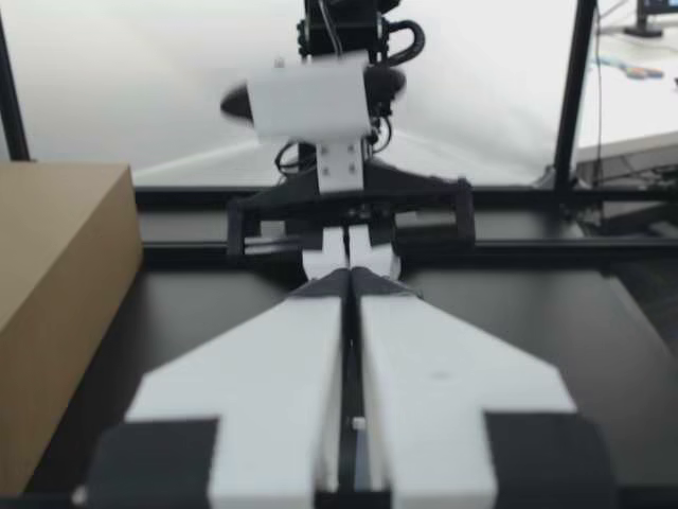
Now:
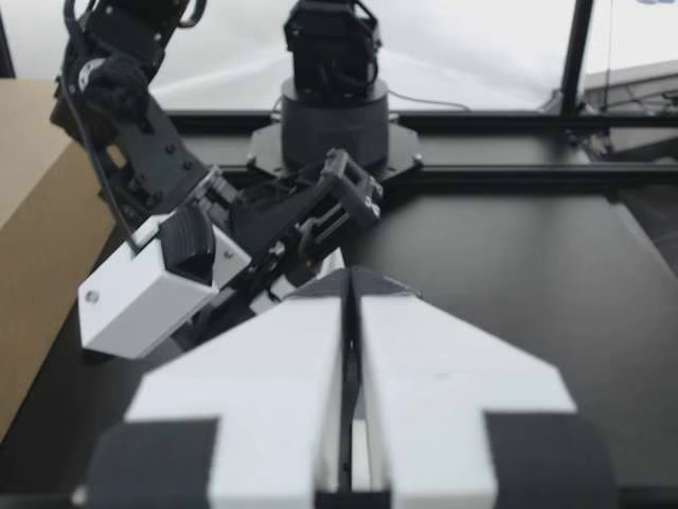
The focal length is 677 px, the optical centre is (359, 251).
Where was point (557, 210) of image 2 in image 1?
[554, 284]
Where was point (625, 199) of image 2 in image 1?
[619, 273]
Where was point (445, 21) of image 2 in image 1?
[443, 102]
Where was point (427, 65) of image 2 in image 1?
[426, 142]
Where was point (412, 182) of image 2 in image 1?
[414, 257]
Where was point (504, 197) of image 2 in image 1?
[502, 271]
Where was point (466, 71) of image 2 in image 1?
[464, 148]
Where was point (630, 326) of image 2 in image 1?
[627, 399]
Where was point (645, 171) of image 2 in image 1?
[638, 245]
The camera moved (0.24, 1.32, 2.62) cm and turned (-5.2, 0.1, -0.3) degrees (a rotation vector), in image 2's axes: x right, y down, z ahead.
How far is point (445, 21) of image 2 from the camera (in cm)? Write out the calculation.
Match in image 1: (443, 102)
Lens distortion: small
Without the rotation = (443, 102) rotated by (5.2, -0.1, 0.3) degrees = (445, 37)
Disparity in y = 37 − 21 = 16 px
Pixels from centre = 37 − 251 = -214 px
Depth = (focal length × move down − pixels from centre × move ahead) / disparity = (677 × 1.32 − (-214) × 2.62) / 16 = (893.64 − (-560.68)) / 16 = 1454.32 / 16 = 90.9 cm
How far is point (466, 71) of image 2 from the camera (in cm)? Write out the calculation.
Match in image 1: (464, 148)
Lens distortion: small
Without the rotation = (464, 148) rotated by (5.2, -0.1, 0.3) degrees = (465, 85)
Disparity in y = 85 − 71 = 14 px
Pixels from centre = 85 − 251 = -166 px
Depth = (focal length × move down − pixels from centre × move ahead) / disparity = (677 × 1.32 − (-166) × 2.62) / 14 = (893.64 − (-434.92)) / 14 = 1328.56 / 14 = 94.9 cm
